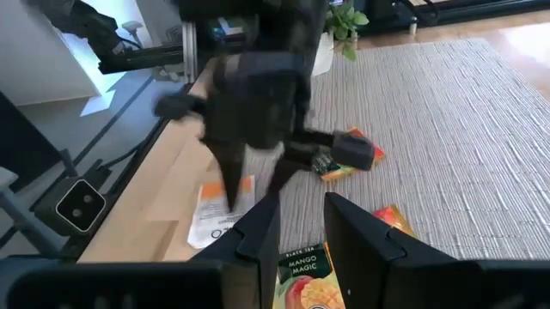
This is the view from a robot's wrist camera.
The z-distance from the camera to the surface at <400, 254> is 2.4 in.
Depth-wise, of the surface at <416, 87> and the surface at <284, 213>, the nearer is the surface at <284, 213>.
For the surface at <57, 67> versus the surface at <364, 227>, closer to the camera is the surface at <364, 227>.
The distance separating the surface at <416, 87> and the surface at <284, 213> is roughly 10.4 in.
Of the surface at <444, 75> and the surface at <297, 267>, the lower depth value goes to the surface at <297, 267>.
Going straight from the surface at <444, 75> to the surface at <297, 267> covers 13.6 in.
